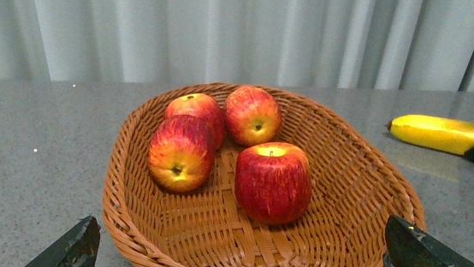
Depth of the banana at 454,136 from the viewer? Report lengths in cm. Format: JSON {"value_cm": 44.5}
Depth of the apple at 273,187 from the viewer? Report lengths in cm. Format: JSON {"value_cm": 26.8}
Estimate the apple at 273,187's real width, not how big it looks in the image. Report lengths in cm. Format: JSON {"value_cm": 6.2}
